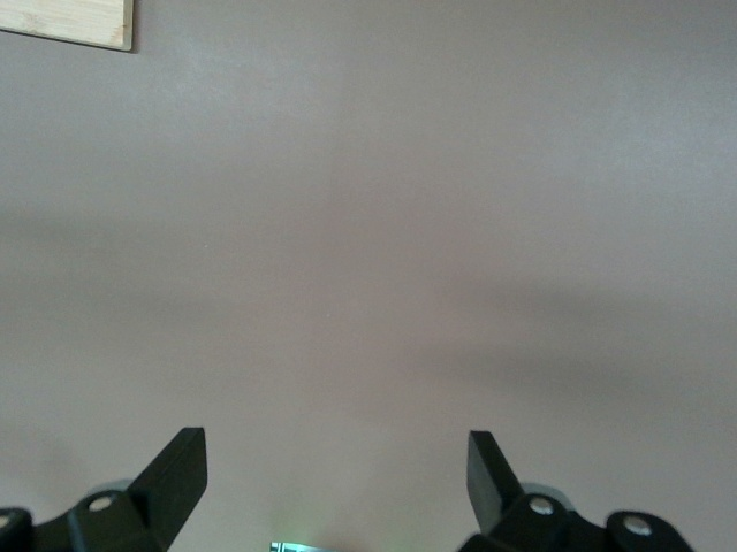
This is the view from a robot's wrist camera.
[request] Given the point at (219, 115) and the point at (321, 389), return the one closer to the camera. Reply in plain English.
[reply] The point at (219, 115).
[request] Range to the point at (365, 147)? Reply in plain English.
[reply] Estimated at 49.8 cm.
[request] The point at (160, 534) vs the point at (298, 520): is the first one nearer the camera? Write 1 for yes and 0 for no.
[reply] 1
